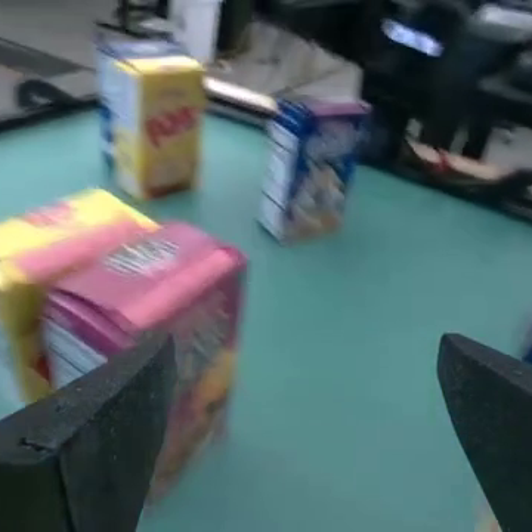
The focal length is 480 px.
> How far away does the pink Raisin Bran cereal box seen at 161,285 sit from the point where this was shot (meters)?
About 0.176 m.
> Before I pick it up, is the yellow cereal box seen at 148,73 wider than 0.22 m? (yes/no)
No.
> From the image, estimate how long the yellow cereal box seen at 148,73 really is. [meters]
About 0.144 m.
